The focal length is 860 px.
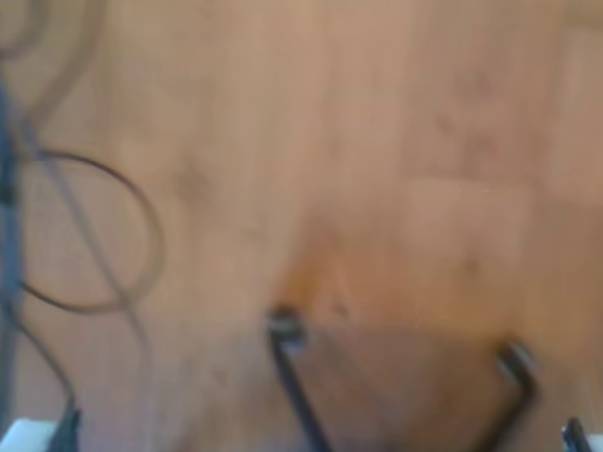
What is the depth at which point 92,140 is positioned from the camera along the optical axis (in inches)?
15.91

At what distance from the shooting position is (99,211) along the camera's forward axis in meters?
0.42

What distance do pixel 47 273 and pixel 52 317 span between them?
22 mm

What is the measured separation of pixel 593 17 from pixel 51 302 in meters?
0.29

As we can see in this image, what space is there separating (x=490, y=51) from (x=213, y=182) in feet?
0.47

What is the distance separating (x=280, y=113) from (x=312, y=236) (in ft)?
0.21

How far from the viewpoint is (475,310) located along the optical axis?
1.445 ft

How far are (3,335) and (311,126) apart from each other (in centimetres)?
18.8

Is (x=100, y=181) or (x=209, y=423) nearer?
(x=100, y=181)

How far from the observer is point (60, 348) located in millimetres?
439

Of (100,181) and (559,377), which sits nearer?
(100,181)

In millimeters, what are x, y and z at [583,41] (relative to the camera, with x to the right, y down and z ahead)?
(130, -85, 395)

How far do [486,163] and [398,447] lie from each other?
0.531 feet

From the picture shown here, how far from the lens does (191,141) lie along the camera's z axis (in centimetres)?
40.7

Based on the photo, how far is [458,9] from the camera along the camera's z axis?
15.37 inches

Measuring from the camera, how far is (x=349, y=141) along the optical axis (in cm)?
40.8

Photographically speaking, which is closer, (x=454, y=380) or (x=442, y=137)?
(x=442, y=137)

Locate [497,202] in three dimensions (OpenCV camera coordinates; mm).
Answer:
(97, -11, 421)

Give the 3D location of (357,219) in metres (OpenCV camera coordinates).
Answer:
(0.028, -0.003, 0.422)

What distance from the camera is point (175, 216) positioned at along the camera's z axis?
0.42m

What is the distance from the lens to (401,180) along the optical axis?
41.6cm
